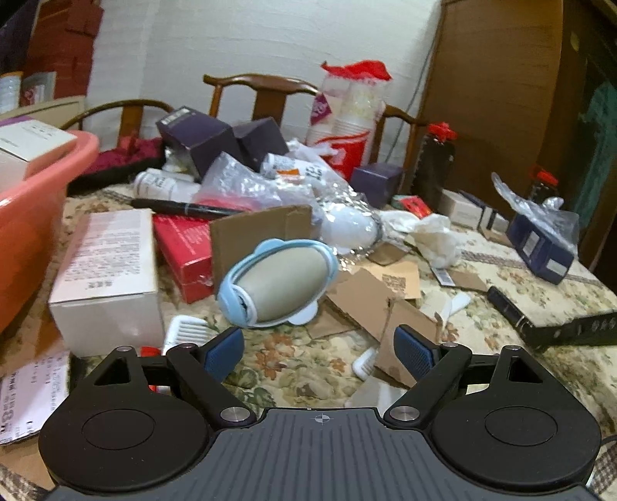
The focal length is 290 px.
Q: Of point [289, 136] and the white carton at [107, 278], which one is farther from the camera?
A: Looks like point [289, 136].
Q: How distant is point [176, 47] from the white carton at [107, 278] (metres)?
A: It's about 1.40 metres.
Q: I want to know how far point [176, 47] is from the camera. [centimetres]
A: Estimated at 93 centimetres.
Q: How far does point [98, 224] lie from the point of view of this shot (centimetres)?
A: 16 centimetres from the camera.
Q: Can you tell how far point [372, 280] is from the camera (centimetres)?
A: Roughly 23 centimetres.
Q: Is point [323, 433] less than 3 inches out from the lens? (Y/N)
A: Y
